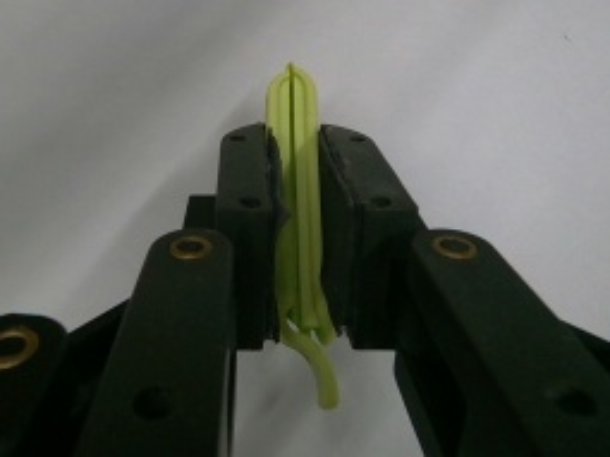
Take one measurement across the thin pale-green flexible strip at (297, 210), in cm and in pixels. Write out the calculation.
Physical size ≈ 5.3 cm
Edges: (287, 65), (309, 364)
Apparent size = √((309 − 287)² + (364 − 65)²) = 300 px
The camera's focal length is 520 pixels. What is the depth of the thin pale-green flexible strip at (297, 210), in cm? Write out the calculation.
Depth = focal length × physical size / apparent size = 520 × 5.3 / 300 = 9.2 cm
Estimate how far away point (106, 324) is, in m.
0.070
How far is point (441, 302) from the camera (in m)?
0.063
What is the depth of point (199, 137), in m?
0.128
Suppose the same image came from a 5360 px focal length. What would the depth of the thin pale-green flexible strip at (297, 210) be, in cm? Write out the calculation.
Depth = focal length × physical size / apparent size = 5360 × 5.3 / 300 = 94.7 cm
